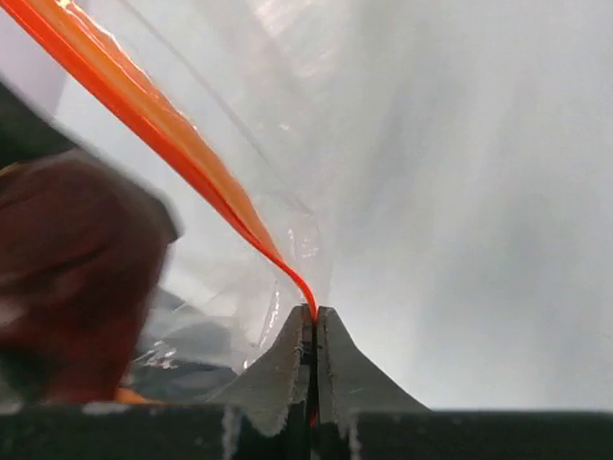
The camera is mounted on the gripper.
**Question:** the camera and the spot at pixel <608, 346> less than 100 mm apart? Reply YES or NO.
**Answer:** NO.

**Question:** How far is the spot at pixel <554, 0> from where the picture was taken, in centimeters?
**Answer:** 29.3 cm.

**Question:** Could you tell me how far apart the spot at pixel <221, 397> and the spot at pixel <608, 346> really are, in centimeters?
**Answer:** 23.5 cm.

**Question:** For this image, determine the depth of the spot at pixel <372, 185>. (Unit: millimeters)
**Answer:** 350 mm.

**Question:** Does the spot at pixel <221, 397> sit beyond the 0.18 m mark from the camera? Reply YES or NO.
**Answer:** NO.

